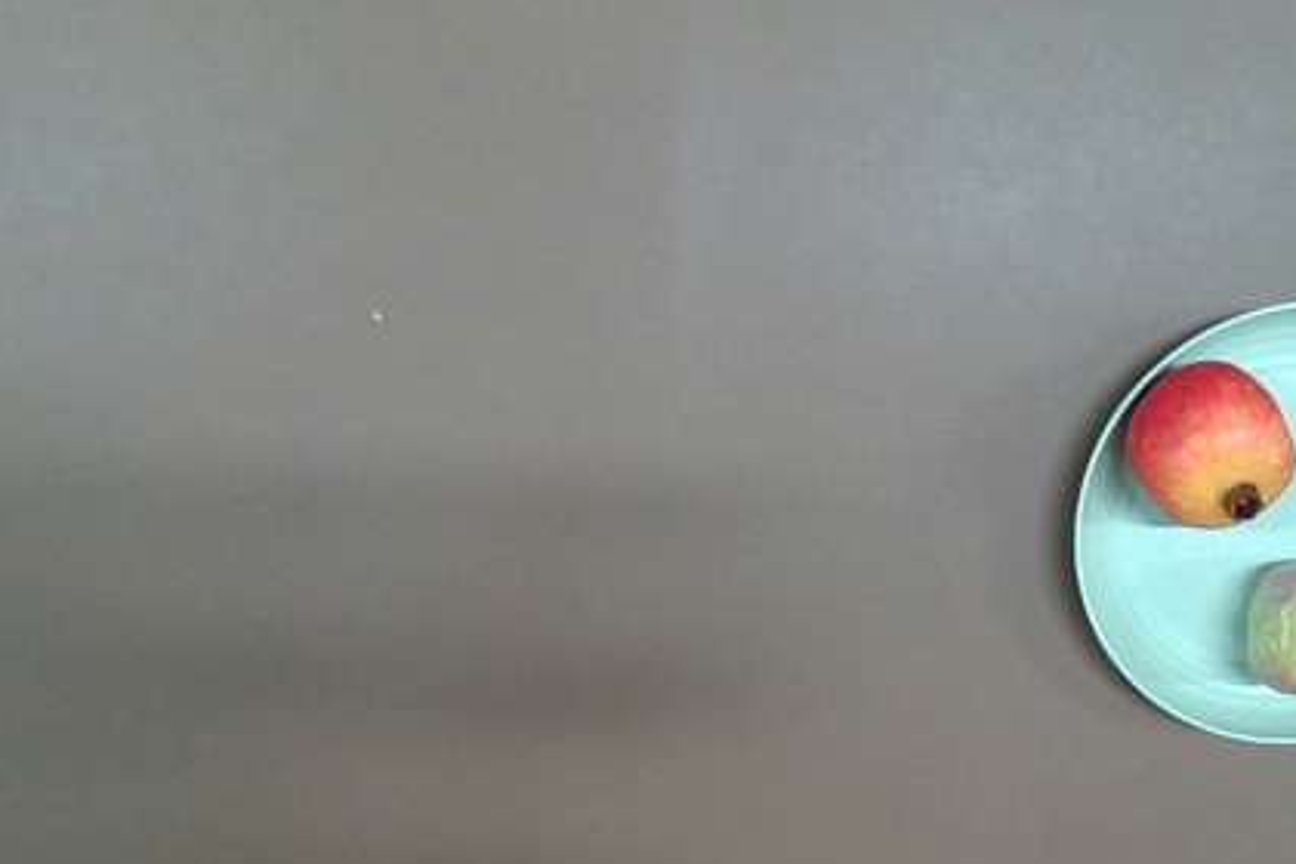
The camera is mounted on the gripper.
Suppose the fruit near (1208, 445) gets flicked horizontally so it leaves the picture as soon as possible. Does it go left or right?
Right.
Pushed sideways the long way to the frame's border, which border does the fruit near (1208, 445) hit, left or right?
Left.
